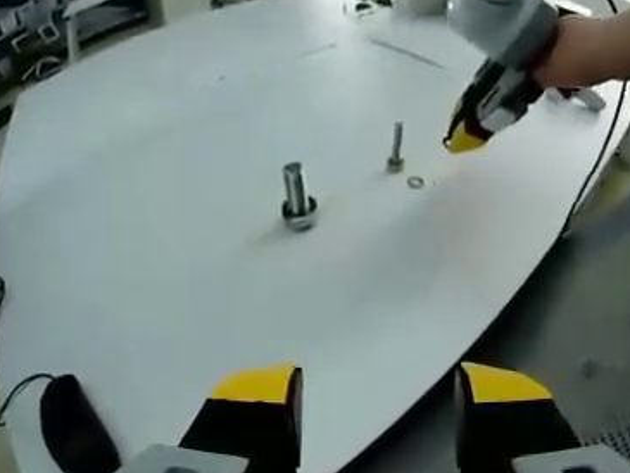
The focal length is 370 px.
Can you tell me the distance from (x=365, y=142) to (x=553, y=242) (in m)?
0.263

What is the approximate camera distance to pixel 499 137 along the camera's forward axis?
1.492 feet

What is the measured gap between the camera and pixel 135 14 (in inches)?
153.66

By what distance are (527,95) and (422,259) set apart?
0.177 m

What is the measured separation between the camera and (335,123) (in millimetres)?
493

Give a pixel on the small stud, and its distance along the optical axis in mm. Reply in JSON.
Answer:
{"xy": [396, 152], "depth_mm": 406}

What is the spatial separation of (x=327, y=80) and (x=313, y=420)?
1.729 feet

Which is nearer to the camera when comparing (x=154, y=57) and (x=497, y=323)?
(x=497, y=323)

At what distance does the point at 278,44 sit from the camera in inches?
28.79

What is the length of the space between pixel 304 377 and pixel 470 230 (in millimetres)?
218

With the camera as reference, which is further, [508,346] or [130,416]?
[508,346]

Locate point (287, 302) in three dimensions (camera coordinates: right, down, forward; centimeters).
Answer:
(-2.5, 5.8, 31.4)

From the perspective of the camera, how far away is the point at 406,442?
9.19 inches

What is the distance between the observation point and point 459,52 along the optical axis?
0.673 meters

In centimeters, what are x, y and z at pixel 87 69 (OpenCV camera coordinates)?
(-65.5, -43.2, 79.5)

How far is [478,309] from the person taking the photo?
0.954 feet

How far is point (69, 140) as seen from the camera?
1.772 ft

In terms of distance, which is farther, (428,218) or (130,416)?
(428,218)
